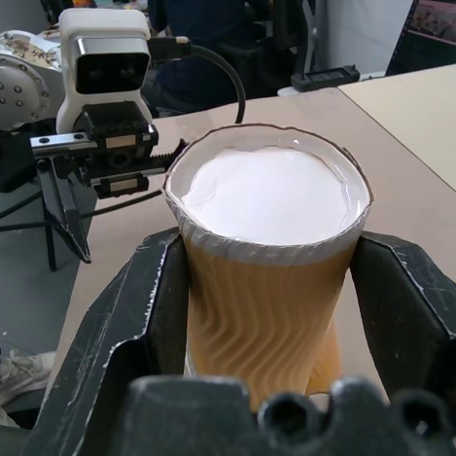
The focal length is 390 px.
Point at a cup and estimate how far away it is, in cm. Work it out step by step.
Pixel: (269, 202)
Opposite edges: (191, 275), (353, 250)
Size in pixels = √((353 − 191)² + (275 − 250)²) = 164 px
Real size ≈ 4.0 cm
Depth = focal length × real size ÷ size in pixels = 390 × 4.0 ÷ 164 = 9.5 cm
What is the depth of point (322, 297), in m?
0.095
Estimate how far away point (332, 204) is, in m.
0.094
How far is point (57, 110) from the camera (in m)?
0.291
